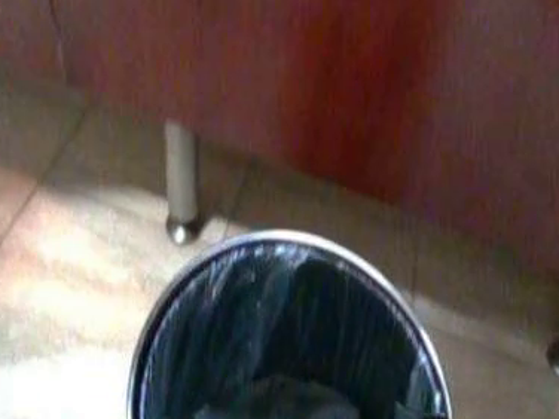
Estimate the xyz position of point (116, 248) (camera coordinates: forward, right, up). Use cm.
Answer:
(71.8, -24.3, -4.5)

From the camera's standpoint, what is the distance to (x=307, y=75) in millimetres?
514

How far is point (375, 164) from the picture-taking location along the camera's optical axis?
546 mm

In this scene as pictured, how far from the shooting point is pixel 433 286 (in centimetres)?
76.9

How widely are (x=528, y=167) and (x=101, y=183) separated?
613 millimetres

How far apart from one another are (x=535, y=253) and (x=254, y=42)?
364 millimetres

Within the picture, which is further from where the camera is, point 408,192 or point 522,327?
point 522,327

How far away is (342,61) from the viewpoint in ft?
1.627

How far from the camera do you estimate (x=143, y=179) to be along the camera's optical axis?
0.803 m

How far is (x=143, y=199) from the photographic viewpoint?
77.9 cm

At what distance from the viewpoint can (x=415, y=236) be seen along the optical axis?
0.819 metres

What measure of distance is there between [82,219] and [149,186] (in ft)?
0.365

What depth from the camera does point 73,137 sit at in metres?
0.834

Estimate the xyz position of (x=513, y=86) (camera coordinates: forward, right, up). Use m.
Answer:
(0.464, 0.220, 0.086)

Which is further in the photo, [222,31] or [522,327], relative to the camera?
[522,327]

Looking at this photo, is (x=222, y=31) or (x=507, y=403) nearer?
(x=222, y=31)

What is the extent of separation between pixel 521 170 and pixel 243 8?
1.016 feet
